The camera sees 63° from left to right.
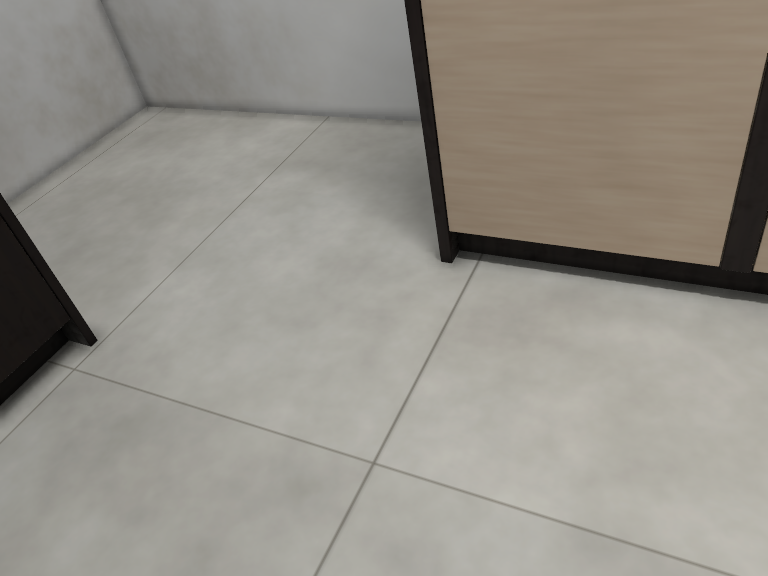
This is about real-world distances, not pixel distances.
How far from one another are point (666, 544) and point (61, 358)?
3.343 feet

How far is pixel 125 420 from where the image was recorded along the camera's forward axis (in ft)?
3.298

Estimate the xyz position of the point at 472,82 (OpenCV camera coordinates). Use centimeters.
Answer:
(12.8, -29.6, 90.8)

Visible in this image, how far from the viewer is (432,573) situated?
73.9cm

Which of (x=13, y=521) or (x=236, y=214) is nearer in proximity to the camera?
(x=13, y=521)

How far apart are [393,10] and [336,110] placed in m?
0.337

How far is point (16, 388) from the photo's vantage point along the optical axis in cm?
110.1

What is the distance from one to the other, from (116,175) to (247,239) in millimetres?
575

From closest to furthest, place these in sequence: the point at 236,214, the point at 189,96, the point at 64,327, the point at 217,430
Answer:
the point at 217,430, the point at 64,327, the point at 236,214, the point at 189,96

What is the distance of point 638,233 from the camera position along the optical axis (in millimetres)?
955

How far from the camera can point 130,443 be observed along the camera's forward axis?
967mm

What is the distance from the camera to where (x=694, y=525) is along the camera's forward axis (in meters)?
0.730

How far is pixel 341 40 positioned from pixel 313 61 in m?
0.111

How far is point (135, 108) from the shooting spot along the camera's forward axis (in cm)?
197.7

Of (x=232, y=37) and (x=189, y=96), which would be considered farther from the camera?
(x=189, y=96)

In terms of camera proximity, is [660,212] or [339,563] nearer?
[339,563]

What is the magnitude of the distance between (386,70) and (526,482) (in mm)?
1105

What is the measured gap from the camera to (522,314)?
1.034 m

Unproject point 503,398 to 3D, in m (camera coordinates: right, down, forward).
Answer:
(0.173, 0.160, 0.913)

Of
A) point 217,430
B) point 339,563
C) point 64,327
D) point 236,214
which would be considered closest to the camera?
point 339,563

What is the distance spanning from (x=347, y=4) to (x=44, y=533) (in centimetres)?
124.4

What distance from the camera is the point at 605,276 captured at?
106.9 centimetres

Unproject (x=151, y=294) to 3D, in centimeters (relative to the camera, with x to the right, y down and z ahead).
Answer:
(-46.1, 1.3, 124.8)
